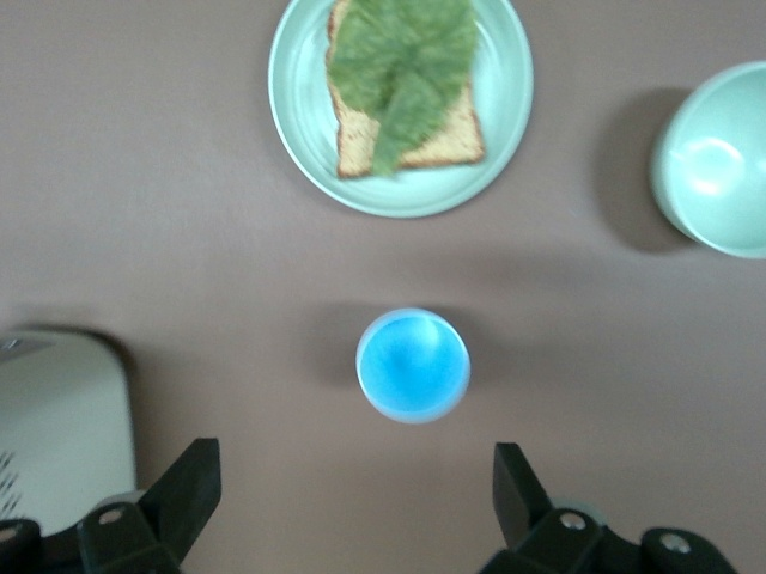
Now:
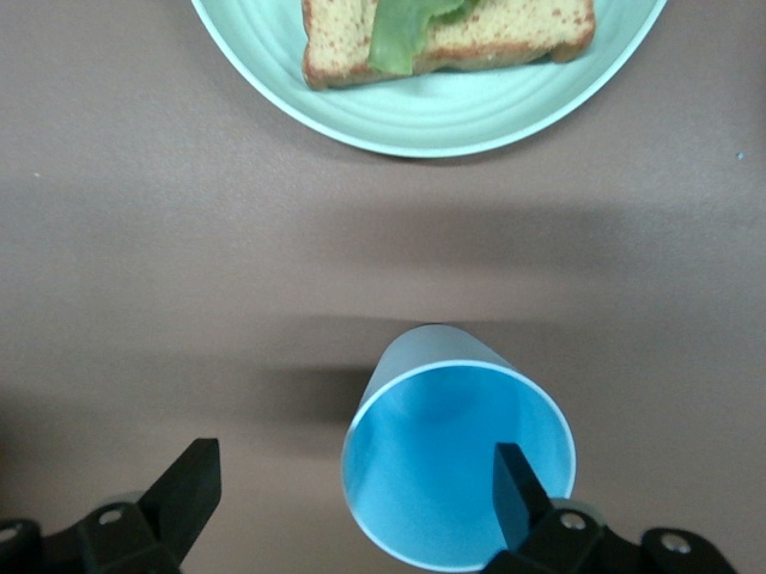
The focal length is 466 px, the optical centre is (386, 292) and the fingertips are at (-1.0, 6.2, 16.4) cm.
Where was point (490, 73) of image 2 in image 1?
[434, 171]
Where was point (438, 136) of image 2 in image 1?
[407, 204]
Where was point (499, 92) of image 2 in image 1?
[439, 182]
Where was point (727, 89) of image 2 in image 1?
[563, 179]
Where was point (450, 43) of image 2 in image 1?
[411, 160]
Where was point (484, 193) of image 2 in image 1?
[433, 235]
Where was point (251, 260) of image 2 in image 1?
[303, 271]
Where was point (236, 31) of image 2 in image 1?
[301, 152]
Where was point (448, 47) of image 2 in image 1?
[410, 161]
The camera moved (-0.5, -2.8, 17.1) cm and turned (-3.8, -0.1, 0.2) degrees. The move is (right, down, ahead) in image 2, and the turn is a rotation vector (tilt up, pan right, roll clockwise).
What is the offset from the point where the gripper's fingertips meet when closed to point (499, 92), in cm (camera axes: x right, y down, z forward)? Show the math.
Match in image 1: (439, 182)
Lens distortion: small
Without the rotation = (439, 182) rotated by (3.8, 0.1, -0.2) degrees = (440, 149)
Parallax in x = 440 - 499 = -59 px
Pixels from centre = 440 - 386 = 54 px
Depth = (focal length * move right - pixels from centre * move ahead) / parallax = (466 * (-0.5) - 54 * 17.1) / (-59) = (-233 - 923.4) / (-59) = -1156.4 / (-59) = 19.6 cm
Right of the camera = (x - centre x) * depth / focal length = (499 - 386) * 19.6 / 466 = 4.8 cm
Down from the camera = (y - centre y) * depth / focal length = (92 - 292) * 19.6 / 466 = -8.4 cm
Offset = (right, down, depth) - fingertips = (4.8, -8.4, 19.6) - (-1.0, 6.2, 16.4) = (5.8, -14.6, 3.2) cm
Between the fingers? no
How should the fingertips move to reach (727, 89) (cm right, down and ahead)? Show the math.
Match in image 1: (563, 179)
Lens distortion: small
Without the rotation = (563, 179) rotated by (3.8, 0.1, -0.2) degrees = (567, 145)
Parallax in x = 567 - 727 = -160 px
Pixels from centre = 567 - 386 = 181 px
Depth = (focal length * move right - pixels from centre * move ahead) / parallax = (466 * (-0.5) - 181 * 17.1) / (-160) = (-233 - 3095.1) / (-160) = -3328.1 / (-160) = 20.8 cm
Right of the camera ≈ 15.4 cm
Down from the camera ≈ -9.2 cm
Offset = (right, down, depth) - fingertips = (15.4, -9.2, 20.8) - (-1.0, 6.2, 16.4) = (16.4, -15.4, 4.4) cm
Between the fingers? no
